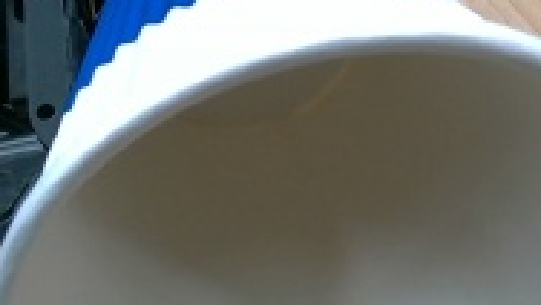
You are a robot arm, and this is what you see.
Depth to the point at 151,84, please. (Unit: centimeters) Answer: 5.2 cm.
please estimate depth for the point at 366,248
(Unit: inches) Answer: 3.9 in.
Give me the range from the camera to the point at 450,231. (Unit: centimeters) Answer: 9.1 cm.
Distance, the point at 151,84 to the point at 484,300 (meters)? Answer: 0.059 m.
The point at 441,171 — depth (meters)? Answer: 0.093 m.
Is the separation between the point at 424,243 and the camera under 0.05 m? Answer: Nope.
